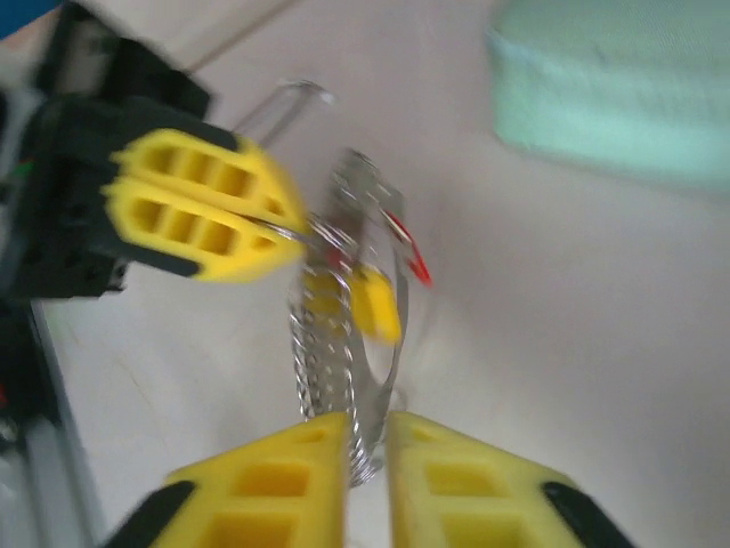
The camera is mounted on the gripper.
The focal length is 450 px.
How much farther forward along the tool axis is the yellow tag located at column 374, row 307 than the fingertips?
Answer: 8.2 cm
